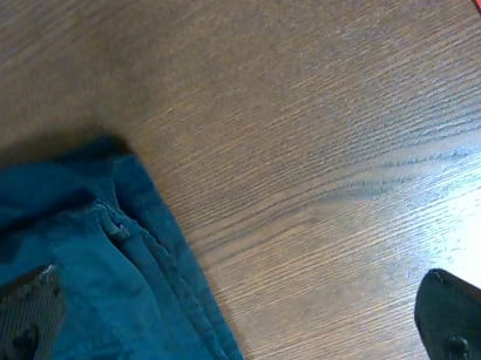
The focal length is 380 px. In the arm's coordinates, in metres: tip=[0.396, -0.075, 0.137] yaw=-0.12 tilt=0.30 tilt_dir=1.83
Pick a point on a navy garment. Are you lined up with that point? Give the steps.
Navy garment: pixel (69, 212)
Where the gripper would land: (267, 168)
Offset right in the image ≈ -0.132 m
Offset up in the image ≈ -0.033 m
Image right, in the arm's axes = (cos(yaw), sin(yaw)) = (cos(-0.12), sin(-0.12)) = (0.993, -0.120)
Image up, in the arm's axes = (-sin(yaw), cos(yaw)) = (0.120, 0.993)
Move = offset right · image right + offset up · image up = -0.132 · (0.993, -0.120) + (-0.033) · (0.120, 0.993) = (-0.135, -0.017) m
New position = tip + move = (0.396, -0.075) + (-0.135, -0.017) = (0.261, -0.092) m
Distance to move = √((-0.135)² + (-0.017)²) = 0.136 m
Lined up (within 0.02 m)? 0.136 ≥ 0.02, so no
